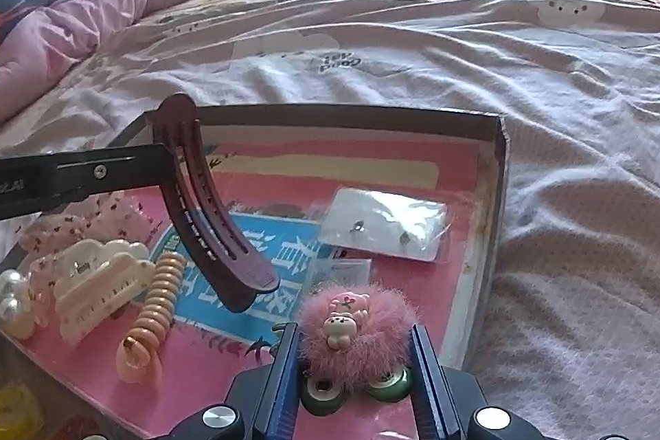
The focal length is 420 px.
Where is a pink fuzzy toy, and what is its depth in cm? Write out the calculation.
Position in the image: (352, 329)
Opposite edges: (302, 337), (408, 337)
Span in the image = 408 - 302 = 106 px
True span ≈ 2.9 cm
Distance = focal length × true span / span in the image = 420 × 2.9 / 106 = 11.5 cm
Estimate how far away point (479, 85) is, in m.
0.337
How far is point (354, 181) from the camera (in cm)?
27.3
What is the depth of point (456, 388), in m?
0.087
